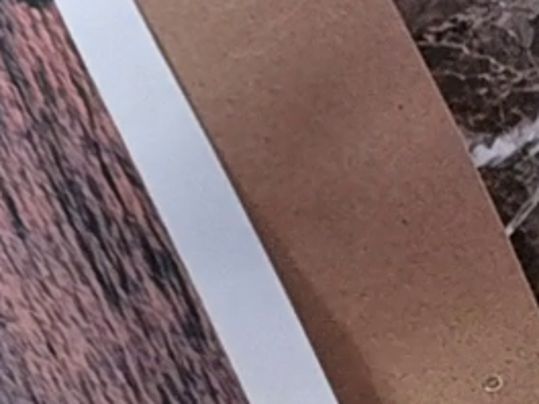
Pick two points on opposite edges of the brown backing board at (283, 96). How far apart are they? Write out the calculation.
Real size ≈ 4.3 cm
Opposite edges: (209, 134), (406, 34)
Size in the image = √((406 − 209)² + (134 − 34)²) = 221 px
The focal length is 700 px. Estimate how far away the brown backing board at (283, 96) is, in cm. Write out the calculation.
Depth = focal length × real size / size in the image = 700 × 4.3 / 221 = 13.6 cm
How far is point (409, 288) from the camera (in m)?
0.126
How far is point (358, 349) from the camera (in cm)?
12.7
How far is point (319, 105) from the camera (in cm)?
13.3
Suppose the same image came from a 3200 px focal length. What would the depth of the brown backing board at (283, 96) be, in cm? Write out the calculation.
Depth = focal length × real size / size in the image = 3200 × 4.3 / 221 = 62.3 cm
